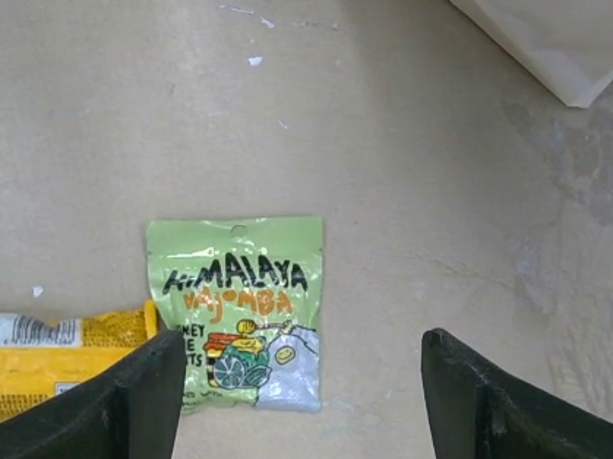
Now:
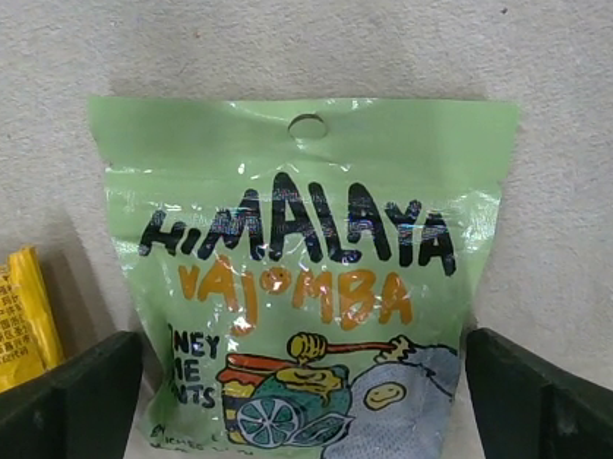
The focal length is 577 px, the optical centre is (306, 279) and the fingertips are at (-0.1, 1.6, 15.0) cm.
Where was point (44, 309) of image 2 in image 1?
[154, 325]
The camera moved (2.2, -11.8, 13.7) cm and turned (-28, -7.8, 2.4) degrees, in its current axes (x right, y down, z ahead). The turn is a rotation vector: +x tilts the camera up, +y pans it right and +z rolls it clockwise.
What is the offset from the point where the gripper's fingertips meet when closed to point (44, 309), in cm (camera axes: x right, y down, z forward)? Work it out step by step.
Match in image 1: (154, 325)
Lens distortion: small
Without the rotation = (154, 325) rotated by (28, 7.8, -2.4) degrees = (224, 37)
Shift in y = 37 − 309 = -272 px
Pixels from centre = 37 − 279 = -242 px
Depth = (focal length × move down − pixels from centre × move ahead) ÷ shift = (577 × (-11.8) − (-242) × 13.7) ÷ (-272) = (-6808.6 − (-3315.4)) ÷ (-272) = -3493.2 ÷ (-272) = 12.8 cm
Right of the camera = (x − centre x) × depth ÷ focal length = (44 − 306) × 12.8 ÷ 577 = -5.8 cm
Down from the camera = (y − centre y) × depth ÷ focal length = (309 − 279) × 12.8 ÷ 577 = 0.7 cm
Offset = (right, down, depth) − fingertips = (-5.8, 0.7, 12.8) − (-0.1, 1.6, 15.0) = (-5.7, -0.9, -2.2) cm
Between the fingers? no
